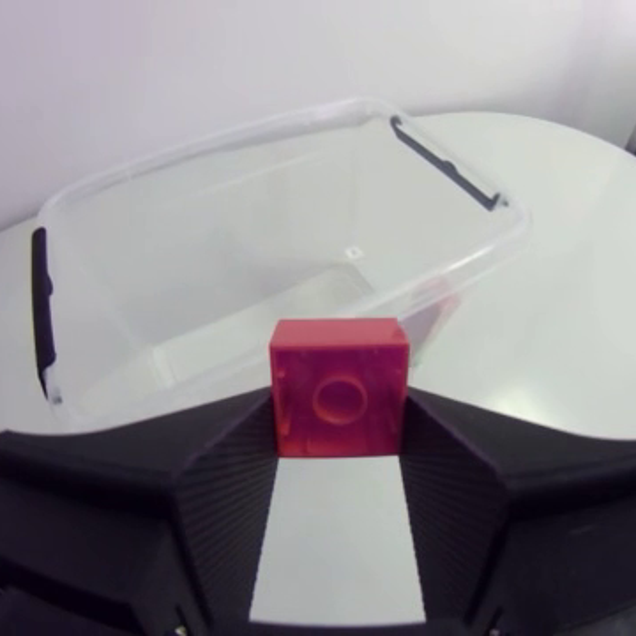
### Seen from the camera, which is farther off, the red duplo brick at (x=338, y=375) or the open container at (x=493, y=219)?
open container

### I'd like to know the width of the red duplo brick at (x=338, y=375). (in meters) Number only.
0.032

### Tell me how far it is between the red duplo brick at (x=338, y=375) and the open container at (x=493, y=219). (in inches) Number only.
7.9

